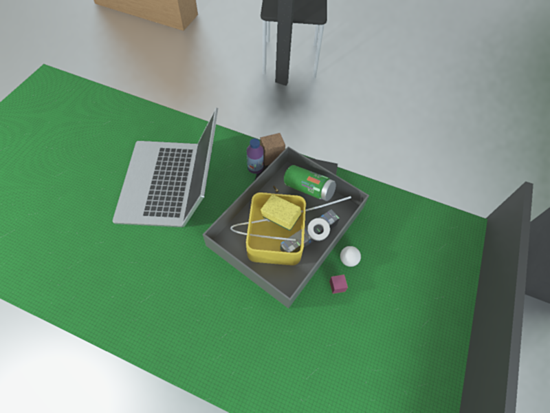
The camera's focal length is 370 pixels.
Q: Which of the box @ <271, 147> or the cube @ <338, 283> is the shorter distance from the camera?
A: cube
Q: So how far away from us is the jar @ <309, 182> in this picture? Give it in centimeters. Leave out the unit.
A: 109.1
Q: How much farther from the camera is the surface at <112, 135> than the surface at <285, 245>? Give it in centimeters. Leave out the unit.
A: 24.8
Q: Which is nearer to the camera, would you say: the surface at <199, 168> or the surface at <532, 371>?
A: surface at <199, 168>
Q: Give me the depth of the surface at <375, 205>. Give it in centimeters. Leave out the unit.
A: 117.9
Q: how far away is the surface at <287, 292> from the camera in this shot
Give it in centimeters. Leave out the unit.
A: 102.4
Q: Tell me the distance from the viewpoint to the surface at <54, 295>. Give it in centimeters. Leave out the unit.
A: 100.4
